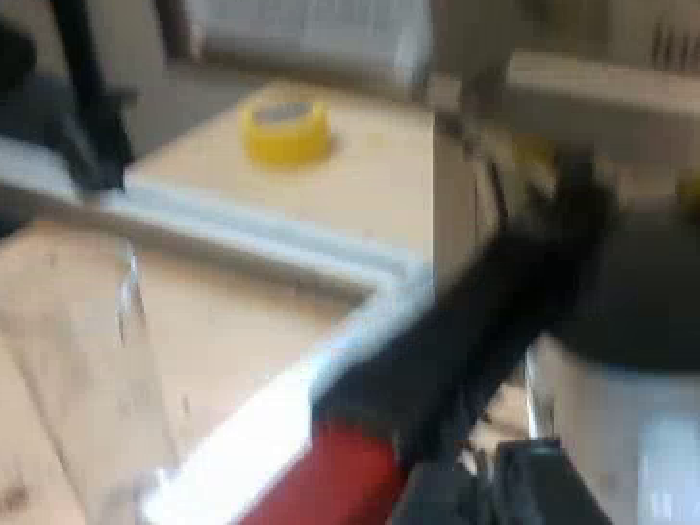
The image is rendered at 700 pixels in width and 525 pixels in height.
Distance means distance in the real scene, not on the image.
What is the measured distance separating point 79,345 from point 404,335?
0.708ft

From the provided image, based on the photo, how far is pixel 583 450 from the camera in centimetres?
31.8

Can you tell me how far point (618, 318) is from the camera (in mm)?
322

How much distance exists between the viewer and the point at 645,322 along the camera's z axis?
31.8cm

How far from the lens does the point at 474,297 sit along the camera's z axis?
25.4 centimetres

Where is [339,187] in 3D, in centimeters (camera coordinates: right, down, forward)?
(-0.7, -4.7, 73.7)

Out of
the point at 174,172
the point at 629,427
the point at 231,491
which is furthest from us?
the point at 174,172

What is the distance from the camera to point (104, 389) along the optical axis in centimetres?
45.0

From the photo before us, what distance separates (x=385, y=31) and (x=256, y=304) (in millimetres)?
397

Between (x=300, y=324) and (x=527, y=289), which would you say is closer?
(x=527, y=289)

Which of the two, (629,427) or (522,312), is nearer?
(522,312)

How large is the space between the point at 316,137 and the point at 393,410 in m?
0.562

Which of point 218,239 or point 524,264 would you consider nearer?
point 524,264

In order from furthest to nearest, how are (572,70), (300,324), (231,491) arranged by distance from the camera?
(300,324), (231,491), (572,70)

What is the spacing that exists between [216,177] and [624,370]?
0.499 meters

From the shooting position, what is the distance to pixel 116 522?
48.4 centimetres

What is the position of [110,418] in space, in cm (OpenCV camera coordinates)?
(-9.0, 5.9, 45.8)

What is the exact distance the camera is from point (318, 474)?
221mm

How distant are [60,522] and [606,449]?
0.935 ft

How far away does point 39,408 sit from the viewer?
457 millimetres

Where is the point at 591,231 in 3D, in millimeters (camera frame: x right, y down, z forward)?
(58, -7, 278)

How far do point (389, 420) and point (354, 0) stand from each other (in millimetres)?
91

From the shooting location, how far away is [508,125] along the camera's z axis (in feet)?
0.813
